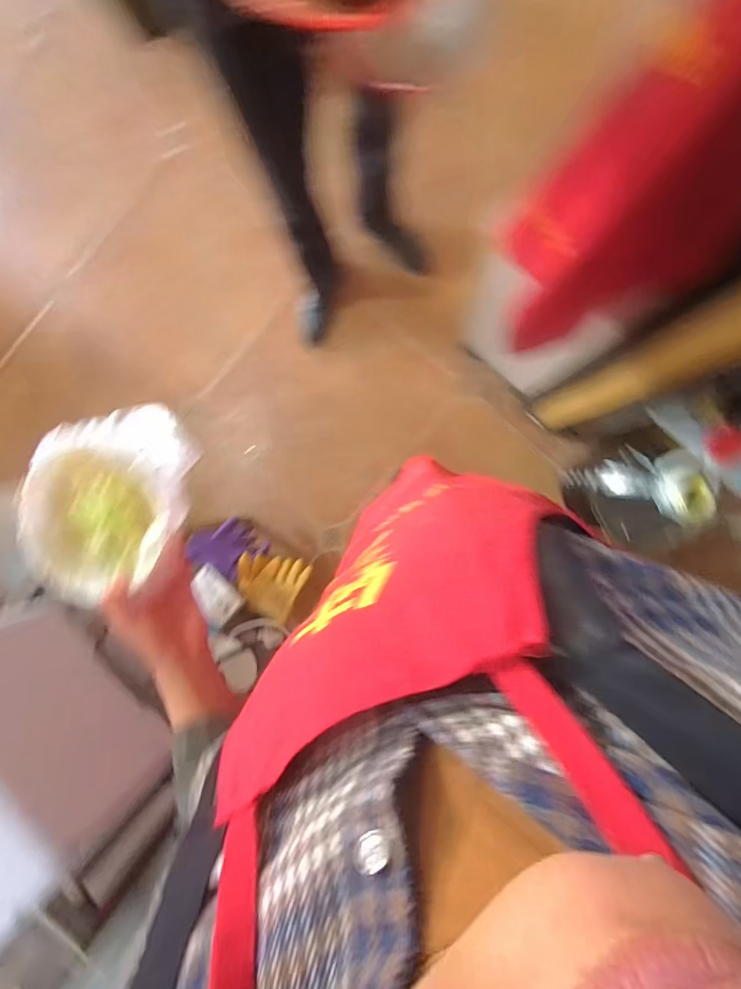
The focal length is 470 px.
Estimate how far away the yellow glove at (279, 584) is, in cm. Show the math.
Opposite edges: (237, 575), (311, 575)
Physical span ~ 17.3 cm
Apparent span = 311 - 237 = 74 px
Distance from the camera = focal length * physical span / apparent span = 470 * 17.3 / 74 = 109.9 cm
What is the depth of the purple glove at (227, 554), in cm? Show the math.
Opposite edges: (194, 570), (249, 520)
Physical span ~ 17.5 cm
Apparent span = sqrt((249 - 194)**2 + (570 - 520)**2) = 74 px
Distance from the camera = focal length * physical span / apparent span = 470 * 17.5 / 74 = 111.1 cm
